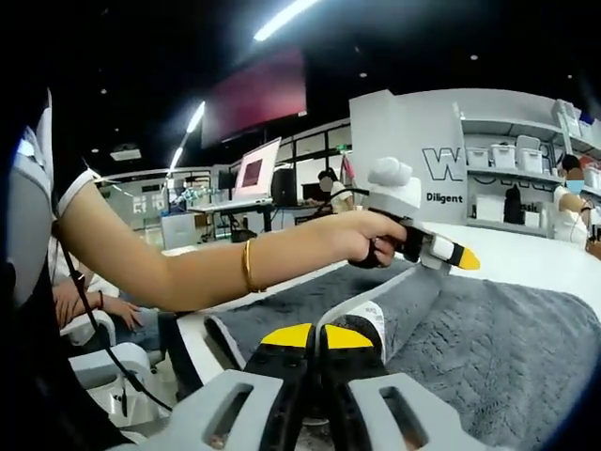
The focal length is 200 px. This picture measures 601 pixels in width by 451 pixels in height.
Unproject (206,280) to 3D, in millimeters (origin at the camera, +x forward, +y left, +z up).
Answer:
(192, 114, -50)

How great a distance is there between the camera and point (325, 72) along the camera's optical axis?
2.100 meters

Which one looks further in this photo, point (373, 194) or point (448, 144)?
point (448, 144)

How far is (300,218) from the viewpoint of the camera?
251.4 cm

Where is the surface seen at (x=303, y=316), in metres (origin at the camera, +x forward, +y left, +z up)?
(0.208, 0.008, -0.090)

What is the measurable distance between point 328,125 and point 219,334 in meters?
4.469

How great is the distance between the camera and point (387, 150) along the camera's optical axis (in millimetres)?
2531

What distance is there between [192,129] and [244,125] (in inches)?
145.62

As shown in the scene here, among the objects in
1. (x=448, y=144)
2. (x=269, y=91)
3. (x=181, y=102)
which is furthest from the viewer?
(x=181, y=102)

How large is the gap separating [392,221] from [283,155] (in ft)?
17.331

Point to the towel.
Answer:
(507, 348)

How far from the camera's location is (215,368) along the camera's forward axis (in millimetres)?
127

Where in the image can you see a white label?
(377, 315)

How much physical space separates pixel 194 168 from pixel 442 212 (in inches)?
253.11

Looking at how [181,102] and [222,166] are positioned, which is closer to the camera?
[181,102]

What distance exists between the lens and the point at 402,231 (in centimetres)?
22.8

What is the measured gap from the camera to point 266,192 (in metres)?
0.706

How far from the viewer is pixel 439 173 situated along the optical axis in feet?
7.222

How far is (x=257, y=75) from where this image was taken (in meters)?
0.623
